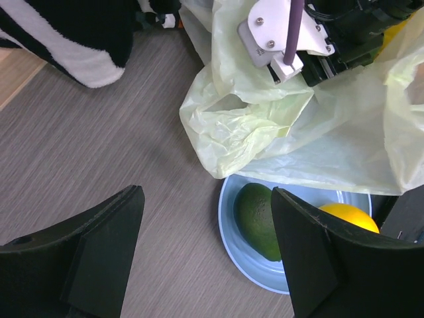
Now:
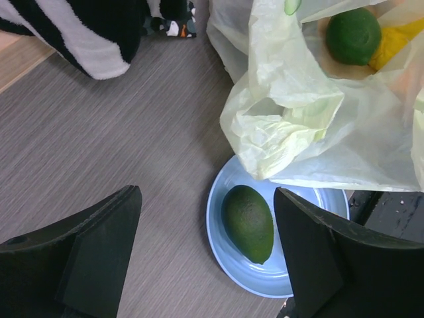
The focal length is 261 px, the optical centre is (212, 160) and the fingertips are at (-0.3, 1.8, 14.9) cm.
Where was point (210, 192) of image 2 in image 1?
[220, 192]
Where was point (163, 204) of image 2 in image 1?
[174, 205]
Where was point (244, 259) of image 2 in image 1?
[261, 257]
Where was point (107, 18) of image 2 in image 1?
[89, 27]
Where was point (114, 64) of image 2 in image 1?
[107, 71]
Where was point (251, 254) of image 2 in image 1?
[267, 253]
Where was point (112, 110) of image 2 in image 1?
[115, 113]
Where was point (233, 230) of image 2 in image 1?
[246, 231]
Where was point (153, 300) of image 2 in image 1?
[172, 300]
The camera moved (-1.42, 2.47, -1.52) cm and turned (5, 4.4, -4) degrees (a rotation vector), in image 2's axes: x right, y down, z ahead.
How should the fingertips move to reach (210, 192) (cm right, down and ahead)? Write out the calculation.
In image 1: (220, 192)
Lens distortion: small
Corrected for the turn = (220, 192) rotated by (-5, -4.4, 4) degrees = (197, 215)
Parallax in y = 215 - 192 = 23 px
Pixels from centre = 215 - 160 = 55 px
Depth = (focal length * move down - pixels from centre * move ahead) / parallax = (261 * 2.47 - 55 * (-1.52)) / 23 = (644.67 - (-83.6)) / 23 = 728.27 / 23 = 31.7 cm
Right of the camera = (x - centre x) * depth / focal length = (210 - 212) * 31.7 / 261 = -0.2 cm
Down from the camera = (y - centre y) * depth / focal length = (192 - 160) * 31.7 / 261 = 3.9 cm
Offset = (right, down, depth) - fingertips = (-0.2, 3.9, 31.7) - (-0.3, 1.8, 14.9) = (0.1, 2.1, 16.8) cm
Between the fingers? no
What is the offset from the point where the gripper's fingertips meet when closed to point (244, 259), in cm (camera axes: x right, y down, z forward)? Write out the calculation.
In image 1: (261, 257)
Lens distortion: small
Corrected for the turn = (261, 257) rotated by (-5, -4.4, 4) degrees = (234, 285)
Parallax in y = 285 - 259 = 26 px
Pixels from centre = 285 - 160 = 125 px
Depth = (focal length * move down - pixels from centre * move ahead) / parallax = (261 * 2.47 - 125 * (-1.52)) / 26 = (644.67 - (-190)) / 26 = 834.67 / 26 = 32.1 cm
Right of the camera = (x - centre x) * depth / focal length = (244 - 212) * 32.1 / 261 = 3.9 cm
Down from the camera = (y - centre y) * depth / focal length = (259 - 160) * 32.1 / 261 = 12.2 cm
Offset = (right, down, depth) - fingertips = (3.9, 12.2, 32.1) - (-0.3, 1.8, 14.9) = (4.2, 10.4, 17.2) cm
Between the fingers? no
